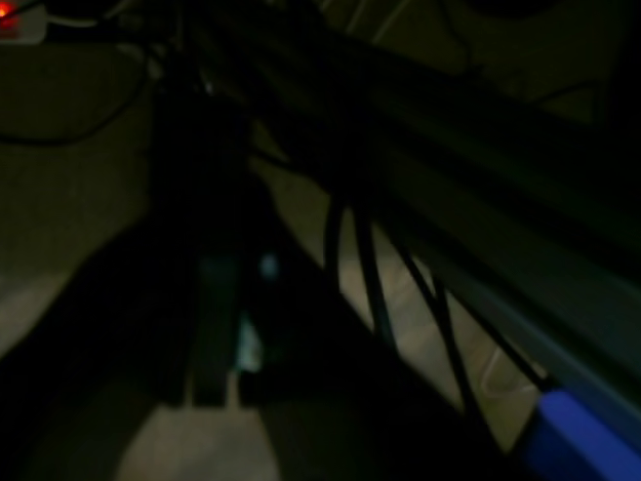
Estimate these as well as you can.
The point at (152,462) is at a depth of 96.8 centimetres.
Between the point at (455,53) and the point at (152,462), the distance is 82.8 centimetres.
The camera sees the point at (25,203) at a depth of 65.3 centimetres.
Looking through the camera, the point at (557,56) is about 88.8 centimetres away.
The distance between the camera and the point at (455,53) comes out to 81.0 centimetres.
Between the point at (31,205) and the point at (607,462), the nearer to the camera turns out to be the point at (607,462).
